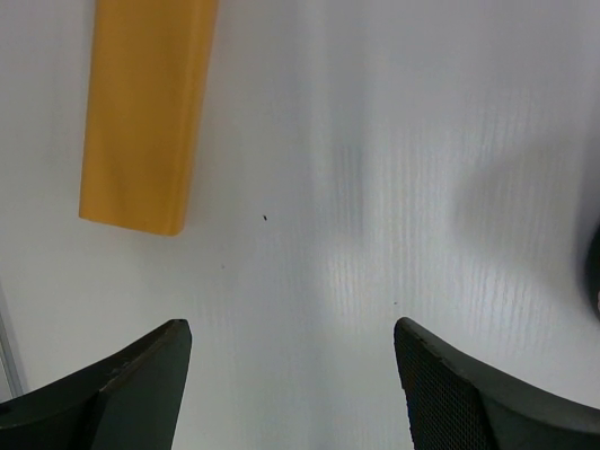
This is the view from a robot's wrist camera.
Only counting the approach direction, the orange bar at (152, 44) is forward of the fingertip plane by 12.2cm.
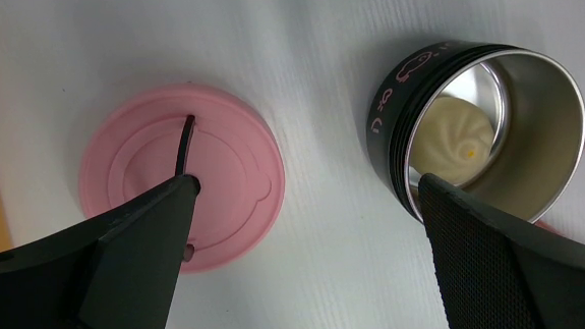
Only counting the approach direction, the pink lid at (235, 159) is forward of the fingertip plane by 6.3cm.
